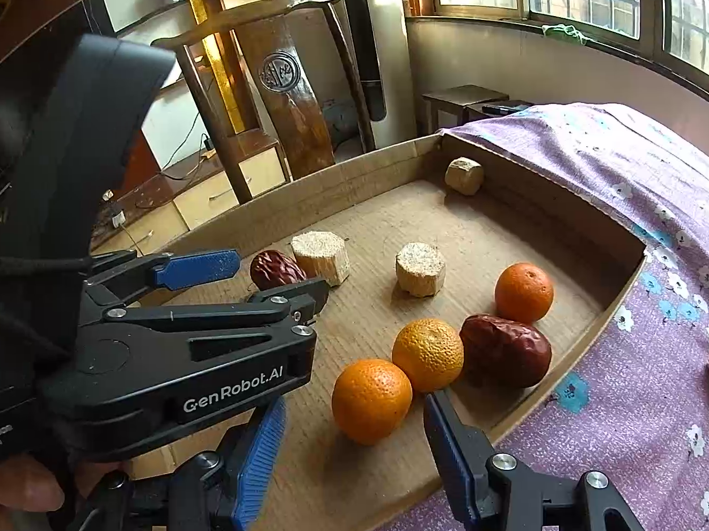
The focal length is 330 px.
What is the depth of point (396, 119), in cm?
168.8
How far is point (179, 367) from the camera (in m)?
0.074
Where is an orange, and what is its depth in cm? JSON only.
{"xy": [371, 399], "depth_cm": 12.3}
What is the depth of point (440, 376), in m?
0.137
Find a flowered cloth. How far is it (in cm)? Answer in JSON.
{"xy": [615, 414], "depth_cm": 13.1}
